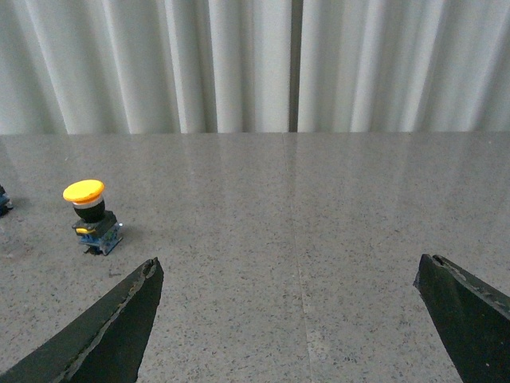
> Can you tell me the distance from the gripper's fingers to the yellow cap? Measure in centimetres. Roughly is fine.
29
